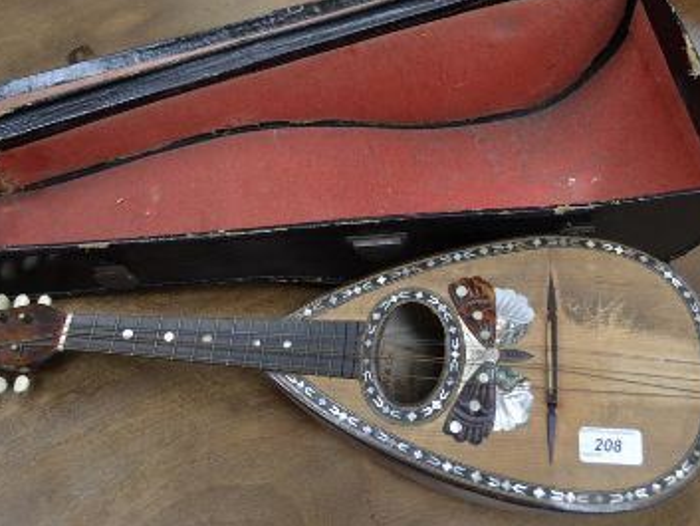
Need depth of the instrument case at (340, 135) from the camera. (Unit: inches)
Close to 38.7 inches.
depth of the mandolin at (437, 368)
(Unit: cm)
Looks like 87.4 centimetres.
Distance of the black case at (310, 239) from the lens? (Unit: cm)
Roughly 87.1 centimetres from the viewpoint.
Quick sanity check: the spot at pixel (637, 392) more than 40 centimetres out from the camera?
Yes
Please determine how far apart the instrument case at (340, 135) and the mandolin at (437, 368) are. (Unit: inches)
Close to 8.8 inches.
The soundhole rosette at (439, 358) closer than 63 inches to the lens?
Yes
